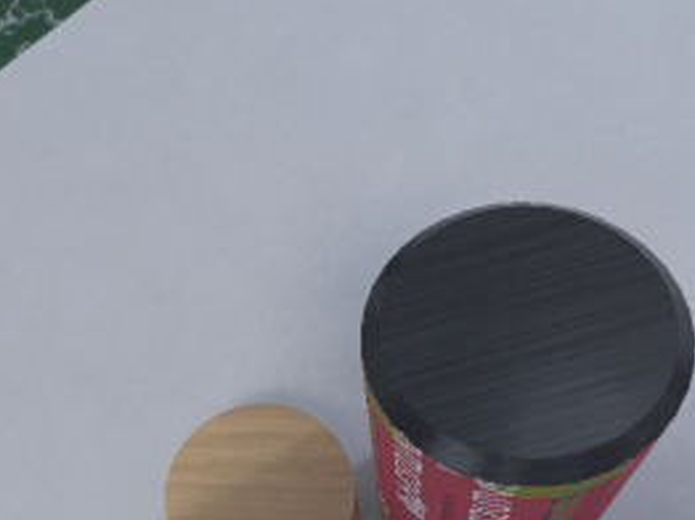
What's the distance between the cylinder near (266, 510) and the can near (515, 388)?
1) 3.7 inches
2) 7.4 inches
1)
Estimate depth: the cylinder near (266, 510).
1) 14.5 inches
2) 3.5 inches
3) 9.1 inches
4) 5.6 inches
3)
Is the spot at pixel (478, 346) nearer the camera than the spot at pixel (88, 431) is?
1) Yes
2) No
1)
